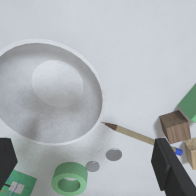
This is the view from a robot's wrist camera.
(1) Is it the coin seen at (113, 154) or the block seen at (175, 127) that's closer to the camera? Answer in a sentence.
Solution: That would be the block.
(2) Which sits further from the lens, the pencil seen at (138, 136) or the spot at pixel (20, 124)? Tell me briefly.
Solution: The pencil seen at (138, 136), I'd say.
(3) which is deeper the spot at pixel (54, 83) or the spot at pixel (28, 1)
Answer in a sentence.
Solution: The spot at pixel (54, 83) is the more distant one.
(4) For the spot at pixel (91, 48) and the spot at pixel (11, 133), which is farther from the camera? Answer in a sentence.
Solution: The more distant is the spot at pixel (11, 133).
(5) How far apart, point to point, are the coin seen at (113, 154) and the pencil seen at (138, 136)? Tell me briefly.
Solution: Around 49 millimetres.
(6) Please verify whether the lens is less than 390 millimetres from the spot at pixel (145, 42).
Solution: yep
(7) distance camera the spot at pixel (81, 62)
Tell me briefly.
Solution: Roughly 153 millimetres.
